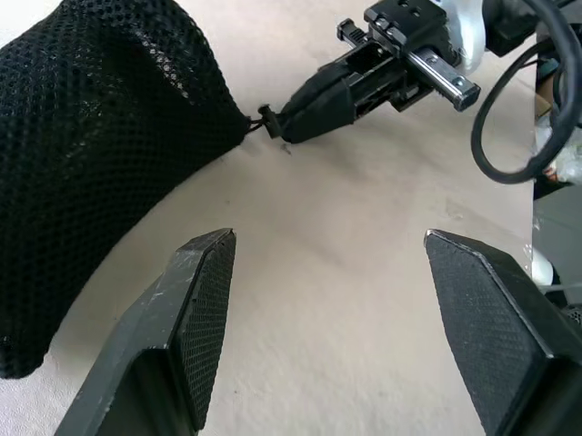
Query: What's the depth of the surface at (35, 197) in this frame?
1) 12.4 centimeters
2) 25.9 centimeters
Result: 1)
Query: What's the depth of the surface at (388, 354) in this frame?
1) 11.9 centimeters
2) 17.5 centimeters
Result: 2)
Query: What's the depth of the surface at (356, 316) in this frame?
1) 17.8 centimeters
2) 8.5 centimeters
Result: 1)
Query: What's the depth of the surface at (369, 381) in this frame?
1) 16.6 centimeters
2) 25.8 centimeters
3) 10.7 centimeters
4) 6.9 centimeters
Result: 1)
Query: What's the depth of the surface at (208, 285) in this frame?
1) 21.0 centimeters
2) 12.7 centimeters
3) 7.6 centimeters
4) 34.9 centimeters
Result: 3)
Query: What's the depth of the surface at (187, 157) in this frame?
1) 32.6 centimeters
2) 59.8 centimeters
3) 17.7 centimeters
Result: 3)
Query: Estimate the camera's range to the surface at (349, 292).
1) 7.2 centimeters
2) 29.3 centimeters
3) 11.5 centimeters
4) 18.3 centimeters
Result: 4)
